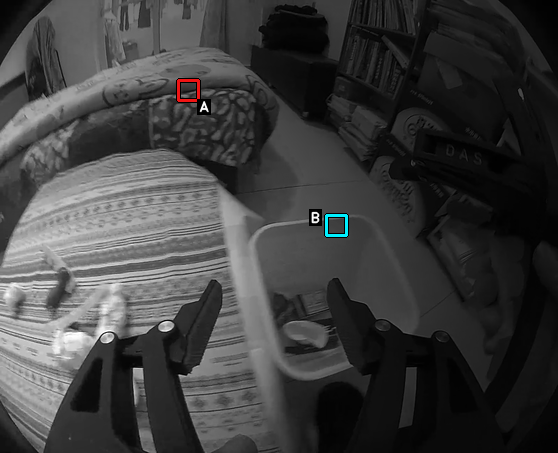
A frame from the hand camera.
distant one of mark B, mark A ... mark A
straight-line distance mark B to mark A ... 19.8 in
